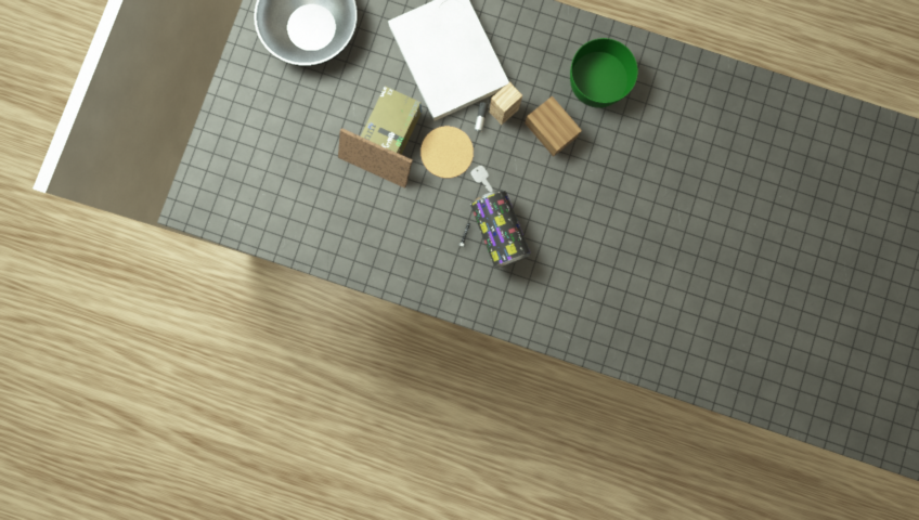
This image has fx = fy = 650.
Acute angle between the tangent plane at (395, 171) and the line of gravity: 30 degrees
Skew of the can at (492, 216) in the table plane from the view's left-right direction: 69 degrees
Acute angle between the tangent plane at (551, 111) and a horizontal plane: 0 degrees
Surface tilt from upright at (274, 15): 55 degrees
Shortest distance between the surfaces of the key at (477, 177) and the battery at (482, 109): 2.4 inches
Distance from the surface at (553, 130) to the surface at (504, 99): 4.0 inches
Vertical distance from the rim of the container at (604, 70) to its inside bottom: 1.7 inches
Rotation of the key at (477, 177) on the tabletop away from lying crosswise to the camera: 57 degrees
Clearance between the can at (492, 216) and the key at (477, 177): 0.4 inches
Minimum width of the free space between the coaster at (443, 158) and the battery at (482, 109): 0.6 inches
